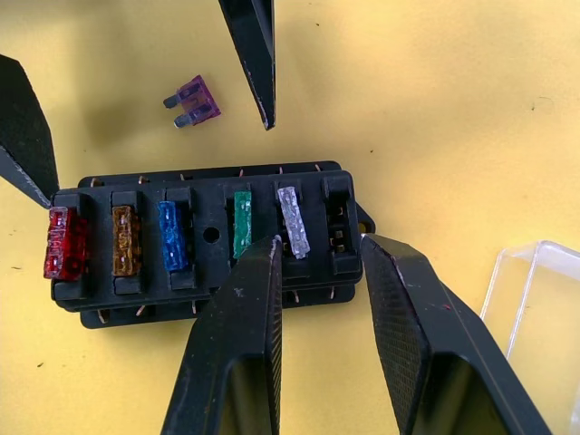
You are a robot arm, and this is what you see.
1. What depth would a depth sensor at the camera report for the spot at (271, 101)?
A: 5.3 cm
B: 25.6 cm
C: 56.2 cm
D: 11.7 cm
D: 11.7 cm
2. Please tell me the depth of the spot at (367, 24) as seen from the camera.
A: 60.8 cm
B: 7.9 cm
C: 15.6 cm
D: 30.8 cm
C: 15.6 cm
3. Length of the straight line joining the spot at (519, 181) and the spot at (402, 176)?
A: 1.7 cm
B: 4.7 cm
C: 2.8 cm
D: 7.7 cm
B: 4.7 cm
